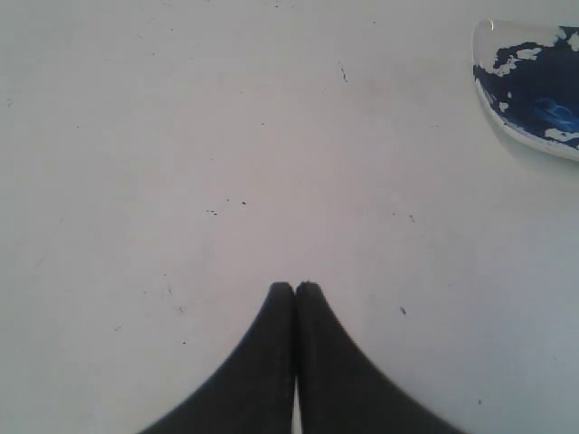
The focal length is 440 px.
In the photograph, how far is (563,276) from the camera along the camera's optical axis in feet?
0.92

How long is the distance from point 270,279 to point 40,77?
34.6 cm

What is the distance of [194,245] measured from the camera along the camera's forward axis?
301mm

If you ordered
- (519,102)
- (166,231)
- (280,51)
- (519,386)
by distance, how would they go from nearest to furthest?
1. (519,386)
2. (166,231)
3. (519,102)
4. (280,51)

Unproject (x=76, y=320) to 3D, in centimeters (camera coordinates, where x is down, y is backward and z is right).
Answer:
(7.2, -26.2, -12.3)

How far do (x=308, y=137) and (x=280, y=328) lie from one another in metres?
0.31

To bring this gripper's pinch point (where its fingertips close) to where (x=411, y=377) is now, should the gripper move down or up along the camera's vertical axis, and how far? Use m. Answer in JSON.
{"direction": "down", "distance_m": 0.062}

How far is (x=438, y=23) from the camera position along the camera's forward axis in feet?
1.81

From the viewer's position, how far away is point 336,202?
0.33 m

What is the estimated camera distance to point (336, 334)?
8.9cm

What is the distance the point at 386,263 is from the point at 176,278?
0.441ft

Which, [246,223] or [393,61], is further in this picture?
[393,61]

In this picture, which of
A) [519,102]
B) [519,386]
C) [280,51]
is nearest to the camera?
[519,386]

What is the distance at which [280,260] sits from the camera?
291 millimetres

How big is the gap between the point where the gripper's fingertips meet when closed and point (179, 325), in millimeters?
159

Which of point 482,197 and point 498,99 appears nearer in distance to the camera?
point 482,197

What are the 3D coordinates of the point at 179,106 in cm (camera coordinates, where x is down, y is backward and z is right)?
(-8.6, -42.3, -10.3)

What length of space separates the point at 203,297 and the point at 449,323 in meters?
0.14

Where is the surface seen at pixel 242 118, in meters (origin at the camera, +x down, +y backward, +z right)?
(-0.072, -0.408, -0.041)

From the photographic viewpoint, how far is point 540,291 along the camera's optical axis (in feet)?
0.89

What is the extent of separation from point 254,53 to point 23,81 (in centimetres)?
23.7

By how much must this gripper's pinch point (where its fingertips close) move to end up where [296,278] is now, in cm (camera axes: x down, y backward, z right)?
(1.9, -16.2, 0.4)

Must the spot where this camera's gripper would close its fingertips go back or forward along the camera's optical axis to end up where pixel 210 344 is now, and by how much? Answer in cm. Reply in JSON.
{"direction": "forward", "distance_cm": 13.1}

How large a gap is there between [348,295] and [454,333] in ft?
0.20

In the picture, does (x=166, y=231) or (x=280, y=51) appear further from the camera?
(x=280, y=51)

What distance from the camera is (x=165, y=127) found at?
400mm

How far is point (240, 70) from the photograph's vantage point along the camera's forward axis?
46.9cm
